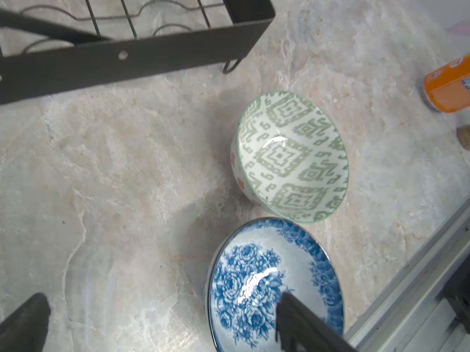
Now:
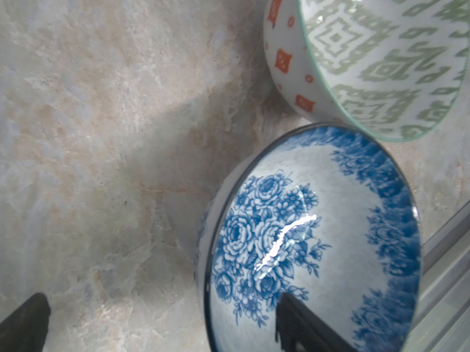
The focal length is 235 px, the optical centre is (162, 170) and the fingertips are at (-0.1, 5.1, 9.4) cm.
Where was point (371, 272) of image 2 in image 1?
[318, 304]
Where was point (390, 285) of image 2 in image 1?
[329, 312]
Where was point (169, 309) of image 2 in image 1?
[191, 339]
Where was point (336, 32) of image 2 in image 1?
[279, 152]
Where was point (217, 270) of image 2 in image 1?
[220, 308]
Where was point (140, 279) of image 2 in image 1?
[172, 317]
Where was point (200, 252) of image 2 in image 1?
[205, 291]
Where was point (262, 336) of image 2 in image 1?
out of view
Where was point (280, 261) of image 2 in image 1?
[263, 302]
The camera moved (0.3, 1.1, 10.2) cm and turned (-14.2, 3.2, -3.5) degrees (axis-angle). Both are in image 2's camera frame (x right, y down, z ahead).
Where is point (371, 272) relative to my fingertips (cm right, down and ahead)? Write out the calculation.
In image 1: (318, 304)
Lens distortion: small
With the camera's turn undone = (318, 304) rotated by (14.2, -3.2, 3.5) degrees = (280, 240)
Parallax in x = 280 - 371 = -91 px
Pixels from centre = 280 - 162 = 118 px
Depth = (focal length × move right - pixels from centre × move ahead) / parallax = (235 × 0.3 - 118 × 10.2) / (-91) = (70.5 - 1203.6) / (-91) = -1133.1 / (-91) = 12.5 cm
Right of the camera ≈ 11.2 cm
Down from the camera ≈ 5.0 cm
Offset = (right, down, depth) - fingertips = (11.2, 5.0, 12.5) - (-0.1, 5.1, 9.4) = (11.3, -0.1, 3.1) cm
Between the fingers? no
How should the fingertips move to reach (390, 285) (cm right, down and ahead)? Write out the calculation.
In image 1: (329, 312)
Lens distortion: small
With the camera's turn undone = (329, 312) rotated by (14.2, -3.2, 3.5) degrees = (288, 246)
Parallax in x = 288 - 390 = -102 px
Pixels from centre = 288 - 162 = 126 px
Depth = (focal length × move right - pixels from centre × move ahead) / parallax = (235 × 0.3 - 126 × 10.2) / (-102) = (70.5 - 1285.2) / (-102) = -1214.7 / (-102) = 11.9 cm
Right of the camera ≈ 11.6 cm
Down from the camera ≈ 5.5 cm
Offset = (right, down, depth) - fingertips = (11.6, 5.5, 11.9) - (-0.1, 5.1, 9.4) = (11.7, 0.4, 2.5) cm
Between the fingers? no
